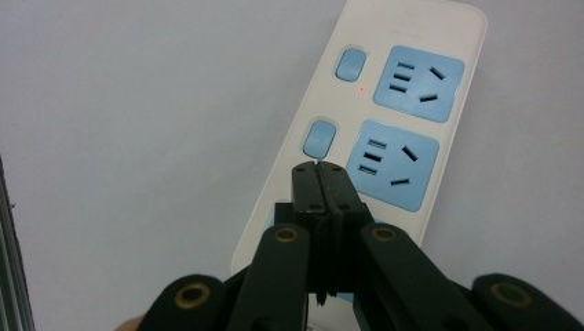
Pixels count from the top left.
How far back from the lens is the glossy white power strip at pixel (384, 88)?
Answer: The range from the camera to the glossy white power strip at pixel (384, 88) is 14 centimeters.
Along the viewing direction, how far away is the surface at (32, 200)?
Answer: The range from the camera to the surface at (32, 200) is 19 centimeters.
At what distance from the camera does the surface at (247, 295) appear?
Answer: The surface at (247, 295) is at a depth of 5 centimeters.
How far is it from the surface at (115, 149) over to the glossy white power strip at pixel (384, 88)?
Answer: In the real scene, the surface at (115, 149) and the glossy white power strip at pixel (384, 88) are separated by 17 centimeters, point to point.
Depth estimate for the surface at (204, 203), please.
Answer: The distance between the camera and the surface at (204, 203) comes out to 17 centimeters.
In this image, is the surface at (183, 87) over 10 centimeters away from the camera? Answer yes or no.
Answer: Yes.
